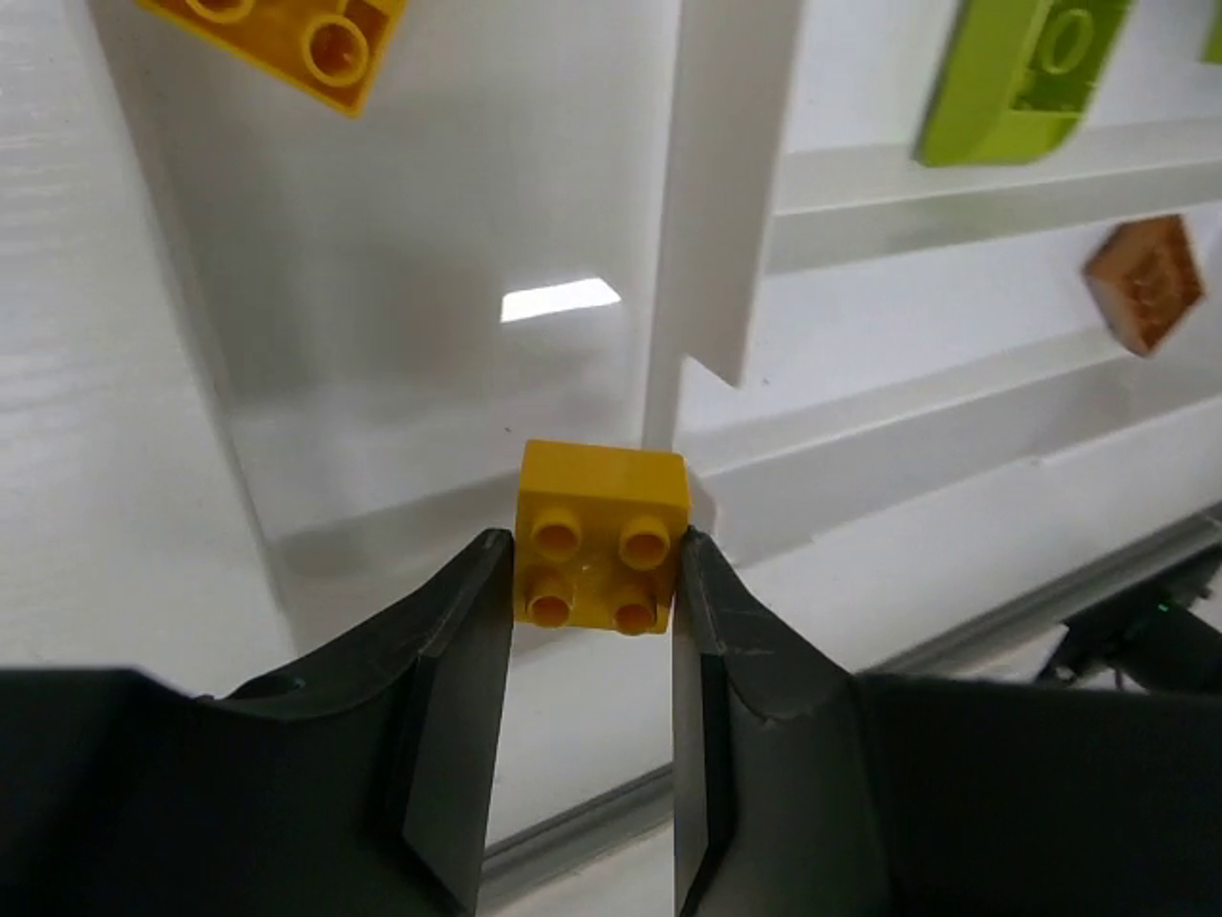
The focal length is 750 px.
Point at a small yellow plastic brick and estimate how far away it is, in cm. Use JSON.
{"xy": [604, 511], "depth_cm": 13.6}
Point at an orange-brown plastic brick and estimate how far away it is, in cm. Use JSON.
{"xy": [1142, 276], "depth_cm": 26.6}
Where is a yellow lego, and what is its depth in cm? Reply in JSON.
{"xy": [325, 46], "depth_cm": 10.9}
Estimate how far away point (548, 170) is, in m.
0.155
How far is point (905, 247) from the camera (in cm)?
21.0
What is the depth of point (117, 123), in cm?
11.8
